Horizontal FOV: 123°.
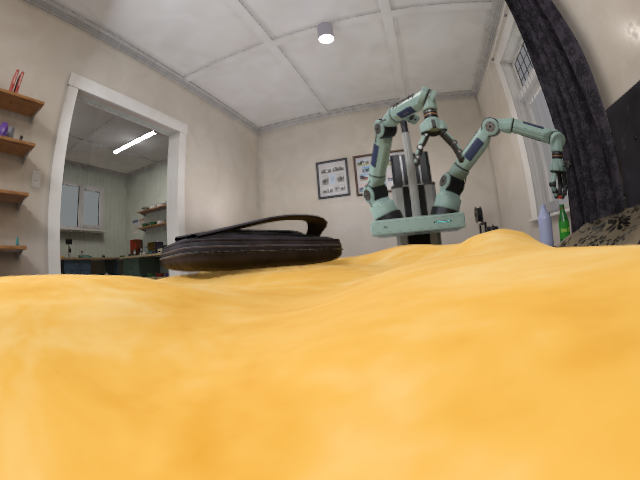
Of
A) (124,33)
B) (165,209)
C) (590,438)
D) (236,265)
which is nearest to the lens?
(590,438)

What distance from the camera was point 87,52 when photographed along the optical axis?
1.635 metres

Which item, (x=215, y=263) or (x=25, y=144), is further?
(x=25, y=144)

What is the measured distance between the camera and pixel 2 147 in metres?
1.033

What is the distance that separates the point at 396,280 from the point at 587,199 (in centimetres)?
168.1

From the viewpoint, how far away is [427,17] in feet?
6.948

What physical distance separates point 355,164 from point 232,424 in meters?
4.087

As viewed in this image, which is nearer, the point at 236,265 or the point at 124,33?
the point at 236,265

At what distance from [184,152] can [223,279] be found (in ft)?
9.373

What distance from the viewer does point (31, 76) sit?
3.915 feet

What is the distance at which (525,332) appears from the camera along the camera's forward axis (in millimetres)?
73

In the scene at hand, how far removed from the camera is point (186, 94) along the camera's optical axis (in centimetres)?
294.1

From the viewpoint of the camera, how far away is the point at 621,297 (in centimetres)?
6.7

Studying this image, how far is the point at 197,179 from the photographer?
3.135m

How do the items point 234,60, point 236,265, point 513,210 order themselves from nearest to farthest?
point 236,265
point 234,60
point 513,210

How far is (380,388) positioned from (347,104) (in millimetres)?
4334

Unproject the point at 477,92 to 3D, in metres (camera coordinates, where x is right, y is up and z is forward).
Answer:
(2.156, 2.019, 3.359)

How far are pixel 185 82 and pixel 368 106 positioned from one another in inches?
97.52

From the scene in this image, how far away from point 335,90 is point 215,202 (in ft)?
6.808

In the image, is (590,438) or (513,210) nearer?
(590,438)

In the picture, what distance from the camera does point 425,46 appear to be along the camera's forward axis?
2575 mm

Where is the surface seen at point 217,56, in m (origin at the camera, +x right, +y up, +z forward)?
(-1.053, 1.885, 2.550)

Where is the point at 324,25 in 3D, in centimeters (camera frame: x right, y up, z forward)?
(4.0, 192.3, 220.5)
